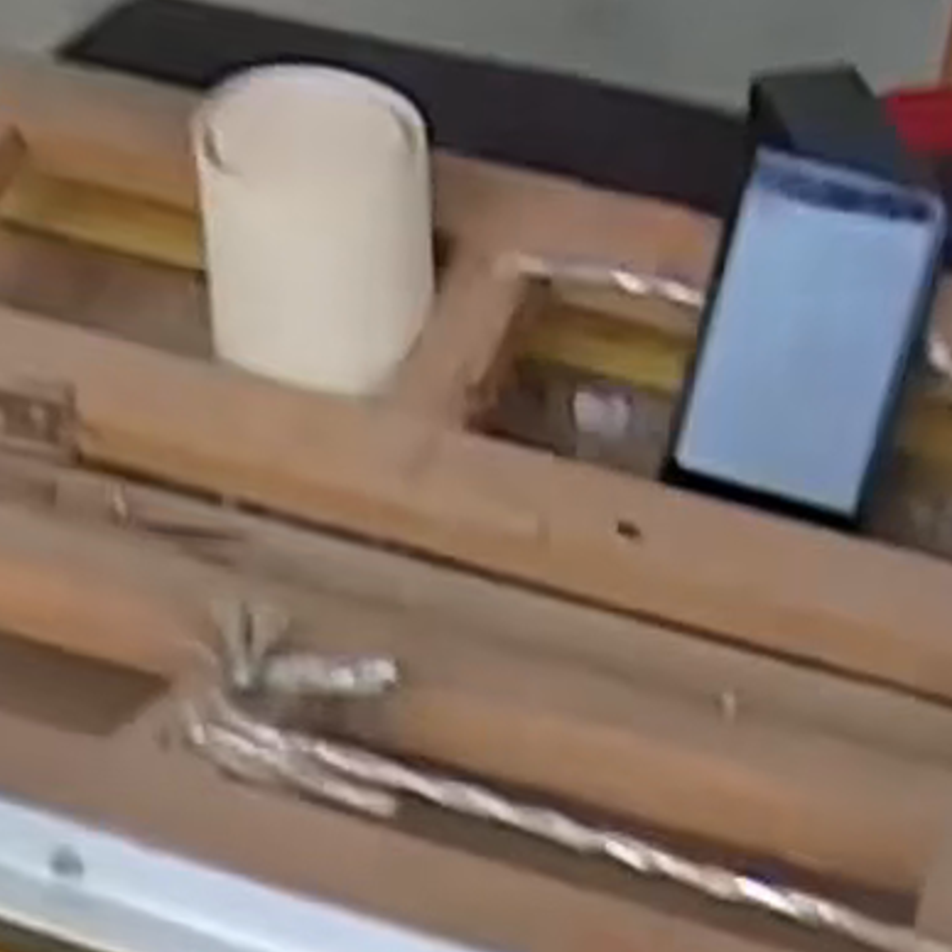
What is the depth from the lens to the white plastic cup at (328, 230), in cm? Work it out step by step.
Opposite edges: (315, 65), (317, 391)
True size across the view ≈ 11.0 cm
Size in the image = sqrt((317 - 315)^2 + (391 - 65)^2) = 326 px
Focal length ≈ 1890 px
Depth = focal length * true size / size in the image = 1890 * 11.0 / 326 = 63.8 cm
